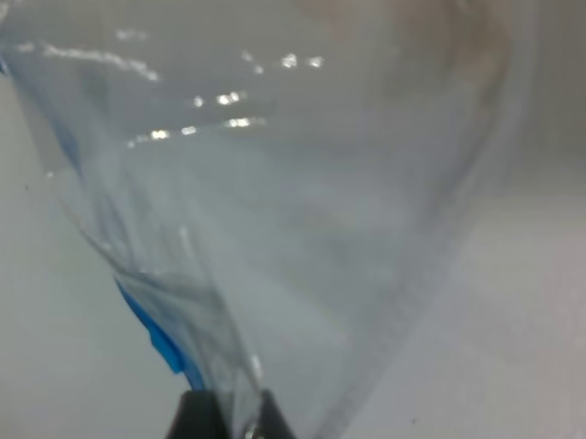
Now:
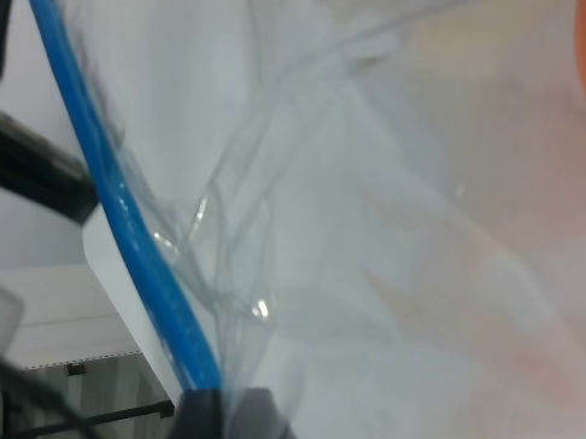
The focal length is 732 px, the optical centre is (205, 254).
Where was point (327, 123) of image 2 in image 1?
out of view
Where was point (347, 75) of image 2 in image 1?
out of view
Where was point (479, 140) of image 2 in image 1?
out of view
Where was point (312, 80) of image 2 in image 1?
out of view
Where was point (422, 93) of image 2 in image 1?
out of view
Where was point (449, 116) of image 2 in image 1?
out of view
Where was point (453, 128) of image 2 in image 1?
out of view
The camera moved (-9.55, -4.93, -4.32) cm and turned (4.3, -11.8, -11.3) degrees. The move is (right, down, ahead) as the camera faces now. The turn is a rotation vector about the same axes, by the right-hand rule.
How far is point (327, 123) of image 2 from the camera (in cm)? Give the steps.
In image 1: out of view, so can't triangulate
Depth by eye ~ 32.9 cm
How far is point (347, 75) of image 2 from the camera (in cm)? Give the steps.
In image 1: out of view, so can't triangulate
Depth by eye ~ 31.8 cm
